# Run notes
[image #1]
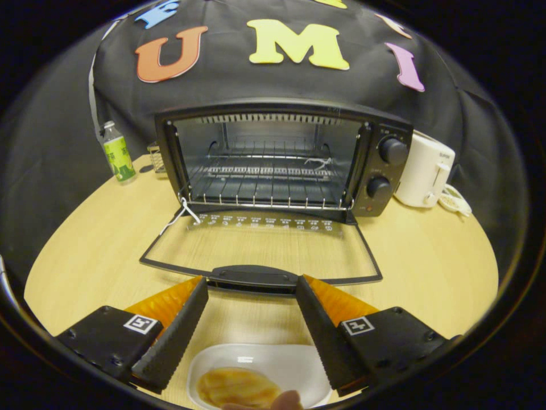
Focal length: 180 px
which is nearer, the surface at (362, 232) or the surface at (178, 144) surface at (178, 144)
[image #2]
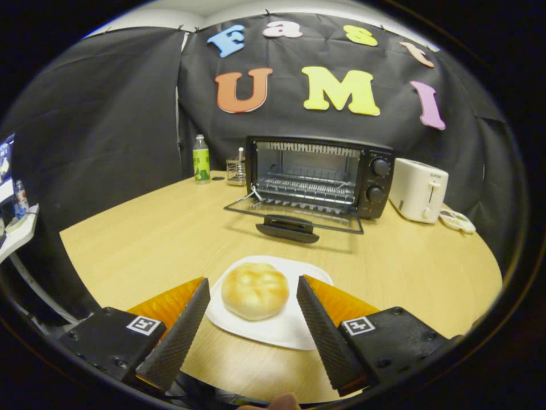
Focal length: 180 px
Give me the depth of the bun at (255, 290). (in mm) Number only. 166
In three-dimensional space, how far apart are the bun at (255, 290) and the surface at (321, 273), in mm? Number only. 125
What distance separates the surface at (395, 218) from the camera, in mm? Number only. 420
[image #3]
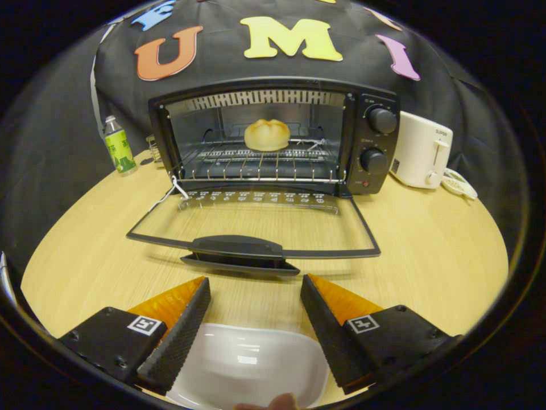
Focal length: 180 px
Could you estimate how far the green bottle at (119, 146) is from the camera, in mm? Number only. 320
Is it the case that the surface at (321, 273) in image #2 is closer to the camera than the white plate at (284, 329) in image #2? No
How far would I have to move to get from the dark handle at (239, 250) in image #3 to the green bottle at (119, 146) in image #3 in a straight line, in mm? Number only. 464
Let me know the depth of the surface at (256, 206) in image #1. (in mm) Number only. 275
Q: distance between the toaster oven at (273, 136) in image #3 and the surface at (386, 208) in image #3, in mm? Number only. 222
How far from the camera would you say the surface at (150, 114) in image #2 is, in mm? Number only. 656
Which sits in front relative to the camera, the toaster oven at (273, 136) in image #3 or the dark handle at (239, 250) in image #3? dark handle
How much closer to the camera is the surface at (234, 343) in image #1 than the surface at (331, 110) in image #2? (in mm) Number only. 545
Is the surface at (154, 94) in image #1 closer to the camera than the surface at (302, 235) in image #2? No
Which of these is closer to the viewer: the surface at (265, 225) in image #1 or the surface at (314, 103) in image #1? surface at (314, 103) in image #1
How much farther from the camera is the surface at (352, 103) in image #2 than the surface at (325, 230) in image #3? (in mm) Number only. 412
